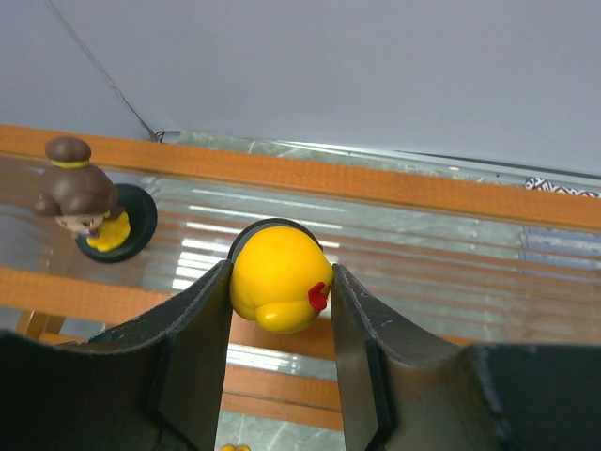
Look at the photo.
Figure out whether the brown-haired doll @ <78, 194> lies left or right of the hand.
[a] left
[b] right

a

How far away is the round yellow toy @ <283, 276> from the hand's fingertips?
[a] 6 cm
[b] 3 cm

b

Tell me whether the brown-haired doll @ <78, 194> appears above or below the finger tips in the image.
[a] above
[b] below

a

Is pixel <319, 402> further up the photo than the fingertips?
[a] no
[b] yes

a

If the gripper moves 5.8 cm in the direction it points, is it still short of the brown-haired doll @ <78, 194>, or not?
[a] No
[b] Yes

a

